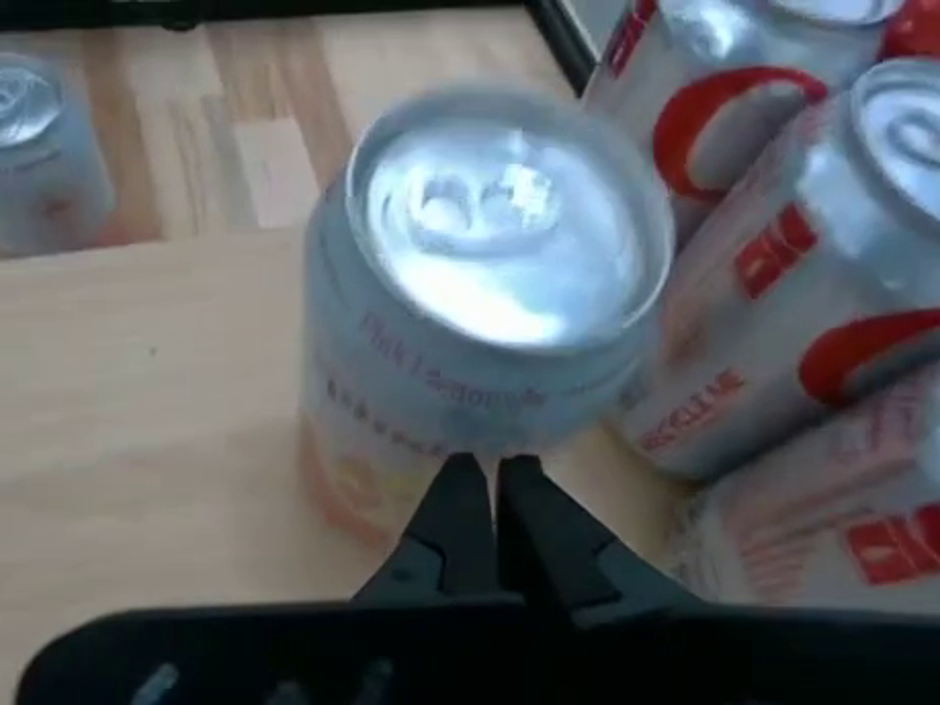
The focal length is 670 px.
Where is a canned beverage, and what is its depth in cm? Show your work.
Location: (490, 234)
Opposite edges: (306, 312), (640, 321)
Span in pixels = √((640 - 306)² + (321 - 312)²) = 334 px
Physical span ≈ 5.7 cm
Distance from the camera = focal length × physical span / span in pixels = 670 × 5.7 / 334 = 11.4 cm
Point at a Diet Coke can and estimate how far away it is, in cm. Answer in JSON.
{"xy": [904, 513], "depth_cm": 12.2}
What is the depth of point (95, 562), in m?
0.182
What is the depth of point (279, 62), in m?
0.485
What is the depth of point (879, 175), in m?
0.130
